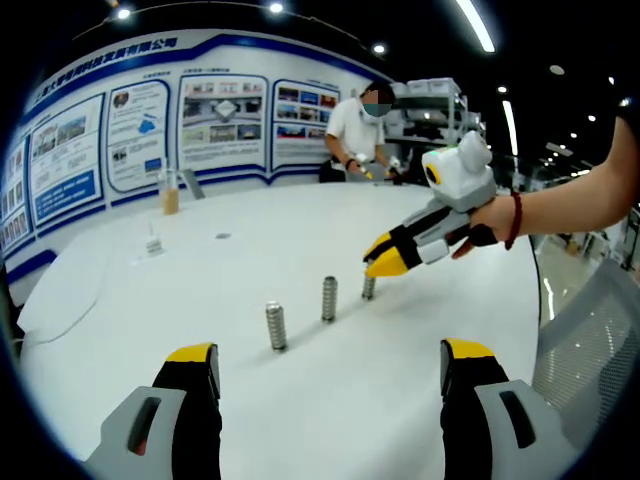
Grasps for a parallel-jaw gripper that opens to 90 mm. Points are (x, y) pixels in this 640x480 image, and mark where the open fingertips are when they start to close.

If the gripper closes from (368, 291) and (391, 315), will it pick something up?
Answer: No

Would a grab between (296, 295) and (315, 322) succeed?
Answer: No

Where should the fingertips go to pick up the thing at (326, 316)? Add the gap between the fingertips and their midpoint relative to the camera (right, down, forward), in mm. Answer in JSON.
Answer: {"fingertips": [[318, 305], [340, 298]], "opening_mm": 27, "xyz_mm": [5, 63, 229]}

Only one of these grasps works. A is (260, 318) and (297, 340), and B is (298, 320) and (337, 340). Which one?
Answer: A

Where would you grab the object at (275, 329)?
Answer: [[258, 332], [296, 327]]

